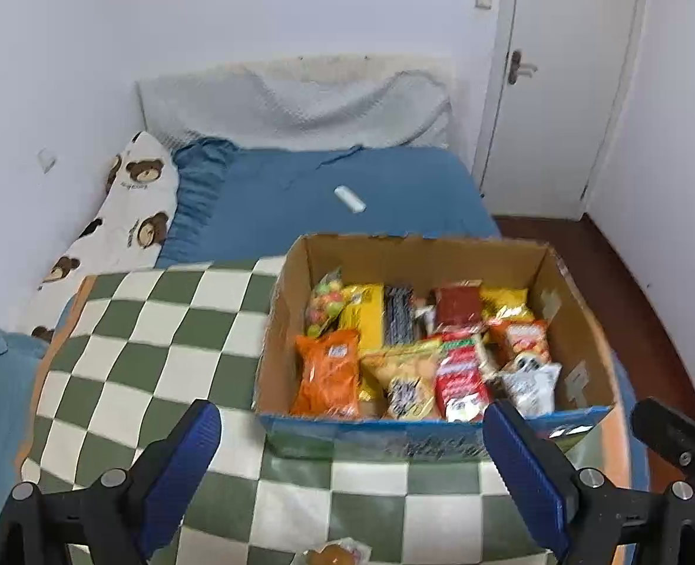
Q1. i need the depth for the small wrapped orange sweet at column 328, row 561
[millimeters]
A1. 267 mm

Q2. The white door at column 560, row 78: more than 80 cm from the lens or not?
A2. yep

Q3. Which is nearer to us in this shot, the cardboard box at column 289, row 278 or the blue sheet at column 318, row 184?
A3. the cardboard box

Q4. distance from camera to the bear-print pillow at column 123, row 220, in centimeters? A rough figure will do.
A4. 109 cm

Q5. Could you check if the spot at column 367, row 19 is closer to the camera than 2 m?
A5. yep

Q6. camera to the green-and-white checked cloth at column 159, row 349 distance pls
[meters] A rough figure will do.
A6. 0.43 m

